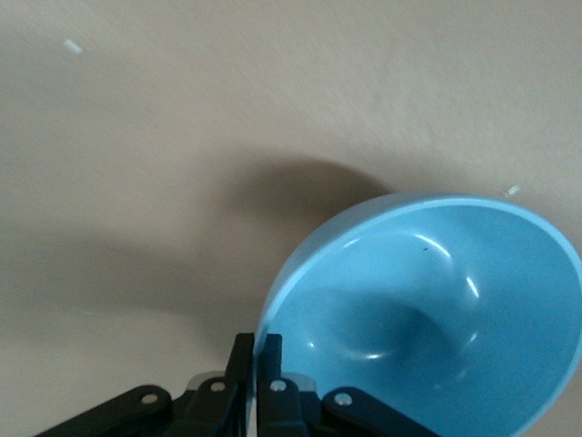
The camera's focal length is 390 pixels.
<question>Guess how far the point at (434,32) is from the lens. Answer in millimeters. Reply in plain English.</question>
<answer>The point at (434,32) lies at roughly 190 millimeters from the camera.</answer>
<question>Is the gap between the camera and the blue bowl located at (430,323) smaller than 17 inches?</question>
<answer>yes</answer>
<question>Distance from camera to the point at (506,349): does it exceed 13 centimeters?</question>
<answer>yes</answer>
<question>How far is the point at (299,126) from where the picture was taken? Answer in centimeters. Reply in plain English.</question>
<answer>The distance between the lens and the point at (299,126) is 19 centimeters.</answer>
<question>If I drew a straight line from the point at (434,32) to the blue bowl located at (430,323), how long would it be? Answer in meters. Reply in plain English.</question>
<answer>The real-world distance between the point at (434,32) and the blue bowl located at (430,323) is approximately 0.14 meters.</answer>
